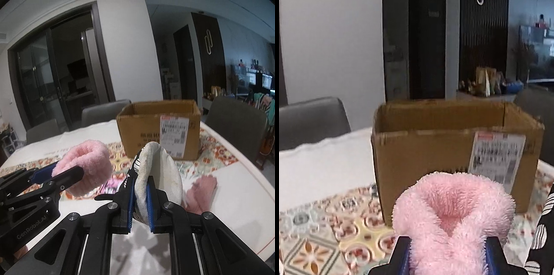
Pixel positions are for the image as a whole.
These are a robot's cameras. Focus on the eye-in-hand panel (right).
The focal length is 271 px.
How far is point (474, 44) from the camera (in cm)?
261.8
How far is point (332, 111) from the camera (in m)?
0.724
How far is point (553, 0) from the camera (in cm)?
289.6
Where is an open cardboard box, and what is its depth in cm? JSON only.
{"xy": [457, 149], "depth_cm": 34.9}
